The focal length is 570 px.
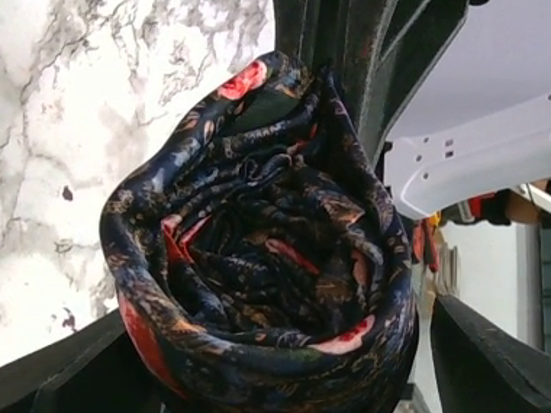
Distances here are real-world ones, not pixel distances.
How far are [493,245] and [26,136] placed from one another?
2.60 m

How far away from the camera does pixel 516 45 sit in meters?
0.72

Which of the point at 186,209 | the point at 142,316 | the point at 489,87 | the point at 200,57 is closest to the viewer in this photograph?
the point at 142,316

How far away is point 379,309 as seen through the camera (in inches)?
3.40

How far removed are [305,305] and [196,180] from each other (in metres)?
0.03

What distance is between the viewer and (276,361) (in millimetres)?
77

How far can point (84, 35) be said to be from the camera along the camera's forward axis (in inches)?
15.52

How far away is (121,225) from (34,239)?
27.2 cm

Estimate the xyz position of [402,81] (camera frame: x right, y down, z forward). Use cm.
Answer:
(3.5, -3.4, 15.5)

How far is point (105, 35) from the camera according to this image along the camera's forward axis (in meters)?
0.41

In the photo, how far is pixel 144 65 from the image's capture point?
443 mm

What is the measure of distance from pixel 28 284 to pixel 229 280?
26.6cm

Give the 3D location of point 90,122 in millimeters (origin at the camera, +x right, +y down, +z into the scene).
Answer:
(-121, -55, 389)

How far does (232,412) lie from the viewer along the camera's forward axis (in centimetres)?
8.4

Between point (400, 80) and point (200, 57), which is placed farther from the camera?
point (200, 57)

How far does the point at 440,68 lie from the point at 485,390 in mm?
758

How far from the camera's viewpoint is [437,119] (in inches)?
33.79

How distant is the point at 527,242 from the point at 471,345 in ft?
8.97

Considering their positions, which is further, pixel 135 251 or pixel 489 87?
pixel 489 87

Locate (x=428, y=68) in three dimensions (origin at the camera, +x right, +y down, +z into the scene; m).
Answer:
(0.043, -0.038, 0.157)

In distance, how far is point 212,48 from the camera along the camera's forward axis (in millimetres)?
530

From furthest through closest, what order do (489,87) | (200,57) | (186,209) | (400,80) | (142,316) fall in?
(489,87) → (200,57) → (400,80) → (186,209) → (142,316)

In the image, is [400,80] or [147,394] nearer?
[147,394]
